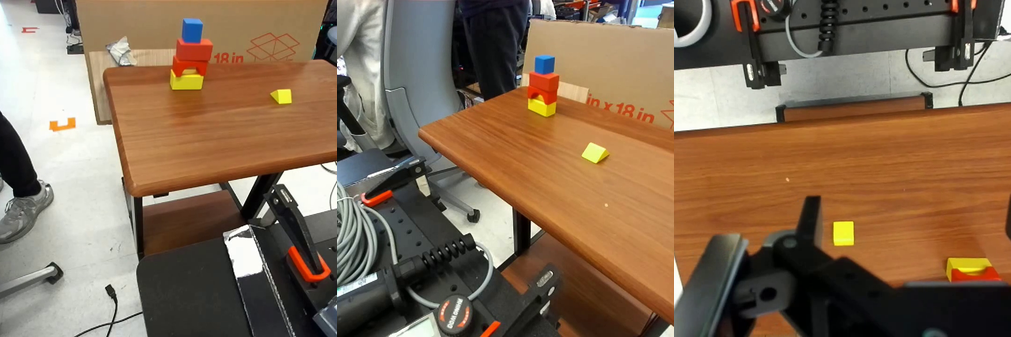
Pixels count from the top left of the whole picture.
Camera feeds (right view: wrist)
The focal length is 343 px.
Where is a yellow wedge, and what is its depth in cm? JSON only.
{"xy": [843, 233], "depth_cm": 51.6}
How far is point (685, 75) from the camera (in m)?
1.163
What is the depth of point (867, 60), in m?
1.157
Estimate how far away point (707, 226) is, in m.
0.527
